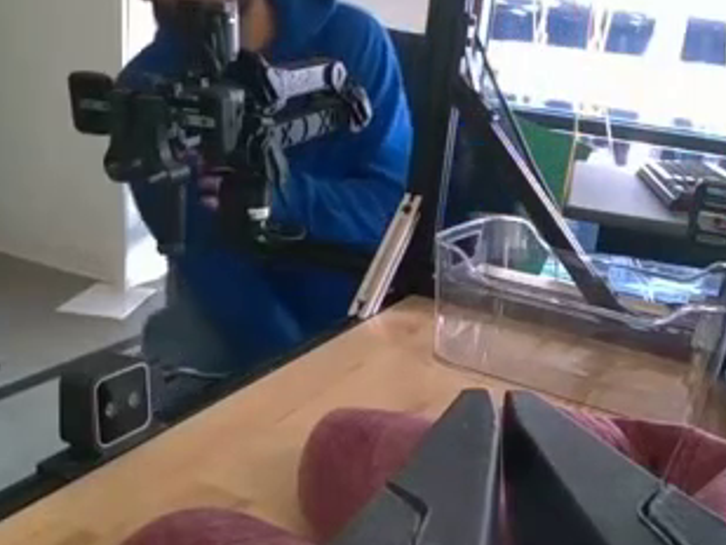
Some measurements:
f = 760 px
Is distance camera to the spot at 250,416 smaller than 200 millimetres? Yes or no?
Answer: no
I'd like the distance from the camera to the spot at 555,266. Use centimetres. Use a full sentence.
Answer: From the lens, the spot at 555,266 is about 75.1 centimetres away.
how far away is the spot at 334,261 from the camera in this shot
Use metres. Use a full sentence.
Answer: The spot at 334,261 has a depth from the camera of 0.889 metres.
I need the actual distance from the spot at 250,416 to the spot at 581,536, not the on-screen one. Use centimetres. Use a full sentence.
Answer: The distance of the spot at 250,416 from the spot at 581,536 is about 47.3 centimetres.
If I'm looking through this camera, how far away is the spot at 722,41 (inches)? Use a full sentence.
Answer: The spot at 722,41 is at a depth of 112.6 inches.
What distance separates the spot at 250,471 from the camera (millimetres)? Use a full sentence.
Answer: From the viewpoint of this photo, the spot at 250,471 is 459 millimetres away.
